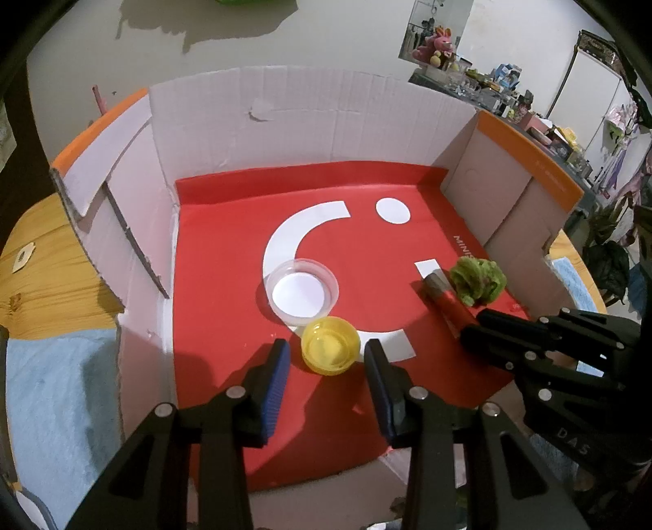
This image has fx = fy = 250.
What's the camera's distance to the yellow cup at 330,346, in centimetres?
roughly 12.7 centimetres
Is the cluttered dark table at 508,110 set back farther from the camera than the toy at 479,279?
yes
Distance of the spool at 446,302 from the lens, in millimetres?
roughly 151 millimetres
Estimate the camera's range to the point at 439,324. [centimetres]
roughly 15.4 centimetres
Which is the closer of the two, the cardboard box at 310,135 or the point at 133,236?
the point at 133,236
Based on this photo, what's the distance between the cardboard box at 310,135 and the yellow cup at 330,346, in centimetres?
roughly 15.2 centimetres
